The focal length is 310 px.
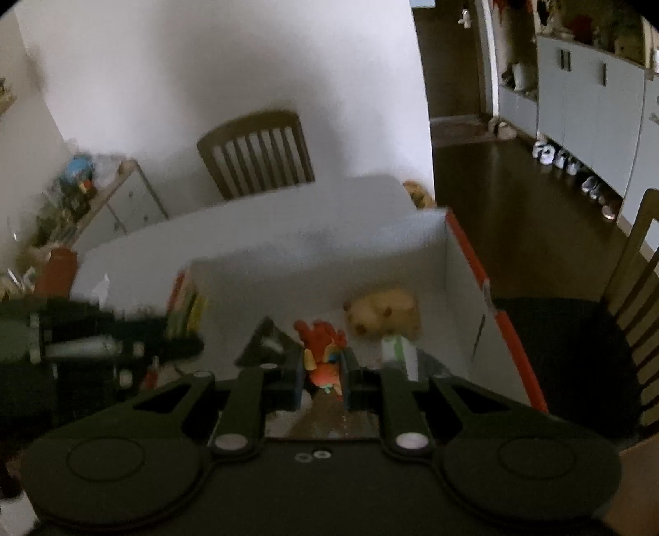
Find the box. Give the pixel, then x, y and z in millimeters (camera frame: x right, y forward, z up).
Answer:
(461, 264), at (120, 249, 16)

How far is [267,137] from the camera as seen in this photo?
1125 millimetres

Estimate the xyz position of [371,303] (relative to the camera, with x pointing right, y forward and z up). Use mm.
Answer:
(46, 294, -20)

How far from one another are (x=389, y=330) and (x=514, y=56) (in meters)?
2.985

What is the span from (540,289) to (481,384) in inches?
47.72

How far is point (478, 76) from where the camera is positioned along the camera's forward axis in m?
2.121

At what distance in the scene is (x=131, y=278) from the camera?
20.69 inches

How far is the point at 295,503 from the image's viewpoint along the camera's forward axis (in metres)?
0.041

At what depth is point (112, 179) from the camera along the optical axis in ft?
3.523

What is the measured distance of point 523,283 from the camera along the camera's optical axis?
1.172m

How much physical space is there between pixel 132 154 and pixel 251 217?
1053 mm

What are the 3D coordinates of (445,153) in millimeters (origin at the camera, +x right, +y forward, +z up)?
(933, 2074, 991)

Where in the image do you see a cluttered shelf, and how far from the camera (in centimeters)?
(82, 193), 101.3 centimeters

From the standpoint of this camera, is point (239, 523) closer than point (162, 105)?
Yes

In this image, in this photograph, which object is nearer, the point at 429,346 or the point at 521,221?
the point at 429,346

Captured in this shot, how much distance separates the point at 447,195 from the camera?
1707mm

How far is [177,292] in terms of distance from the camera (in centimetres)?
28.4

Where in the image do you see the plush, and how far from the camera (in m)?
(382, 315), 0.285 m

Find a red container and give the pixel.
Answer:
[57,271]

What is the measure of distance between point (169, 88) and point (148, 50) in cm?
20.7

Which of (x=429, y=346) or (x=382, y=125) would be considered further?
(x=382, y=125)
